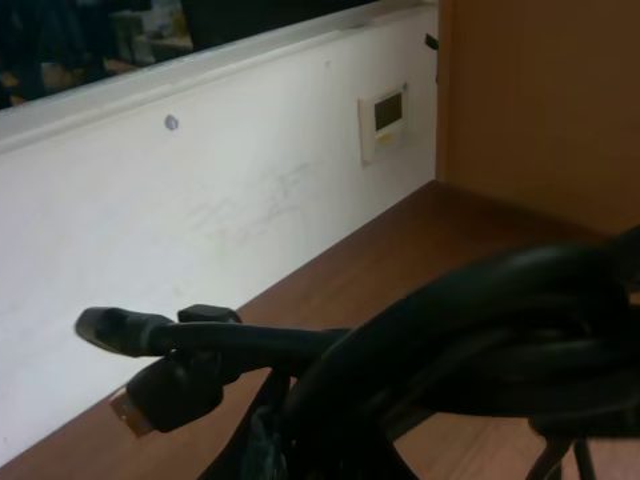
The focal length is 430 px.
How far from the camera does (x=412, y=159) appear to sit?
3.088 feet

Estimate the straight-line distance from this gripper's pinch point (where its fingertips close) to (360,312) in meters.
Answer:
0.614

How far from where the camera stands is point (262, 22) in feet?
2.143

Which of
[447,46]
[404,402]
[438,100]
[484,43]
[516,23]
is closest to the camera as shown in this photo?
[404,402]

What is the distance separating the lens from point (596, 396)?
0.072 metres

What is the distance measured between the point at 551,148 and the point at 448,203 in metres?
0.224

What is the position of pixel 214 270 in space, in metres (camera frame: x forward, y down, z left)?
(0.680, 0.047, 0.166)

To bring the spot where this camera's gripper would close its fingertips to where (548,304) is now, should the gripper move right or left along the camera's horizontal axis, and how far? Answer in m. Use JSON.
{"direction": "right", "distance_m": 0.038}

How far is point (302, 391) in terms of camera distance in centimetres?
7.3

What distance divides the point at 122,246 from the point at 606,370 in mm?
579

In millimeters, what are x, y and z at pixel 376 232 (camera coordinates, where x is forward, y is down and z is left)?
(880, -15, -115)

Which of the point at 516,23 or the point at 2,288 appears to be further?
the point at 516,23

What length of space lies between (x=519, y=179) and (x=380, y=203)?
28.5 cm

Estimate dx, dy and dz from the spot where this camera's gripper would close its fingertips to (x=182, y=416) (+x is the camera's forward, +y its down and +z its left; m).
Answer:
(0.008, 0.008, 0.033)

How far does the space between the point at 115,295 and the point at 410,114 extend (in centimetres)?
63.5

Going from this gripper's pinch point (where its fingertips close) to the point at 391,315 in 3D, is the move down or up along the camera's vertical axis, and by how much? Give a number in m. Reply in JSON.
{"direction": "up", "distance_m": 0.022}

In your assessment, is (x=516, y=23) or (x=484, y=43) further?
(x=484, y=43)

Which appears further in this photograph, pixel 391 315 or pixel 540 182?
pixel 540 182

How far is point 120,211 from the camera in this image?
1.795 ft

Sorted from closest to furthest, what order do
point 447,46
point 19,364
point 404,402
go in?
point 404,402 < point 19,364 < point 447,46

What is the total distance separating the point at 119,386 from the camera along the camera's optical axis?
63.4 centimetres

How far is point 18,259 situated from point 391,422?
21.50 inches

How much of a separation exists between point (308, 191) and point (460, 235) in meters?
0.311

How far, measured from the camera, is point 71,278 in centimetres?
53.3

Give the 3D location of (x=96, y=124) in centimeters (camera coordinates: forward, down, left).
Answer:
(49.5, -13.2, 25.6)

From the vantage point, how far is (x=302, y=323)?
0.697 meters

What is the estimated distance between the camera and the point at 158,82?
1.768ft
